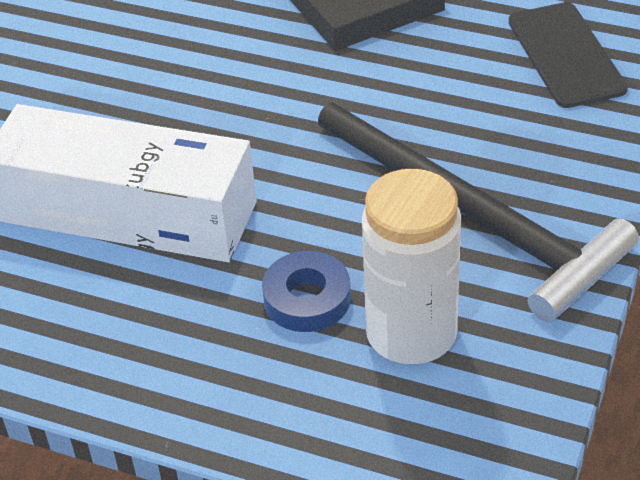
(1) If I'm looking through this camera, how far away is the hammer at (500,218)?
Solution: 115.6 centimeters.
(2) i need the depth for the jar at (411,265)
Solution: 99.7 centimeters.
(3) Please tell me whether the point at (564,271) or the phone at (567,55) is farther from the camera.
Solution: The phone at (567,55).
(4) The jar at (411,265) to the box at (125,182), how far?
Solution: 26.9 centimeters.
(5) the point at (412,15) or the box at (125,182) nearer to camera
Solution: The box at (125,182).
